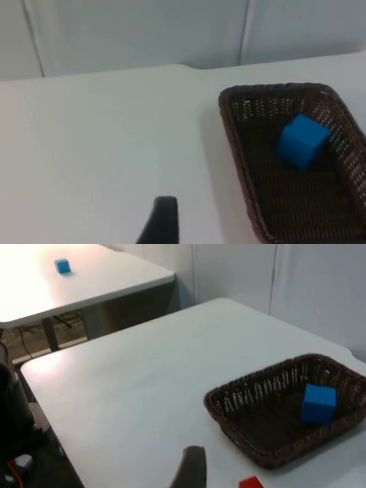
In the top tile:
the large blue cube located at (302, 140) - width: 60mm
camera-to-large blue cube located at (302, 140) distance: 571mm
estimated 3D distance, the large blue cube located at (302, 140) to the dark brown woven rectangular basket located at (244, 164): 99mm
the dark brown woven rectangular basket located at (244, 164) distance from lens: 537mm
